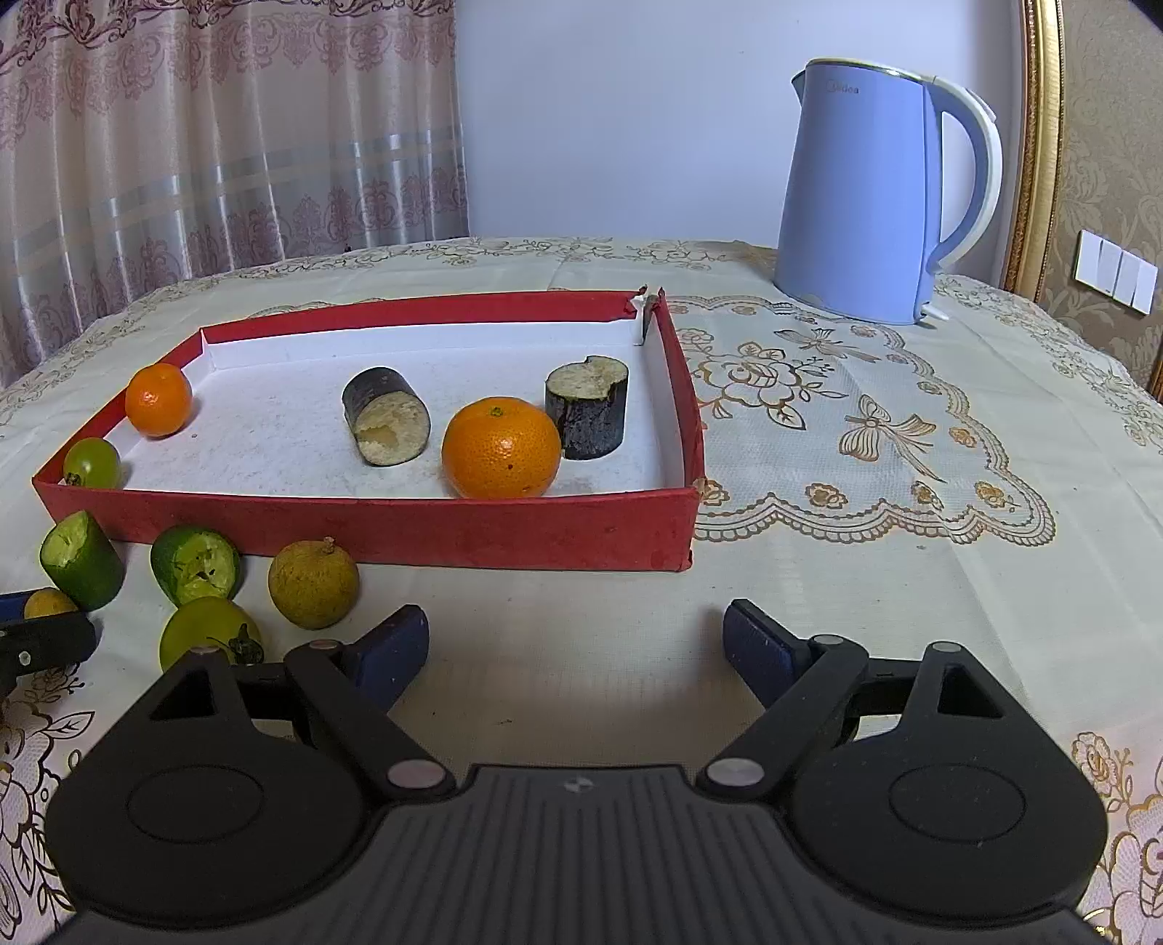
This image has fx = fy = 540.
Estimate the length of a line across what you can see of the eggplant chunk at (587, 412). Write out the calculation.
True span ≈ 4.5 cm
Opposite edges: (587, 357), (587, 459)
Span in pixels = 459 − 357 = 102 px
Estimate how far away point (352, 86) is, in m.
0.882
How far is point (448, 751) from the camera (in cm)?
12.5
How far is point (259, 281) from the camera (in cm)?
53.2
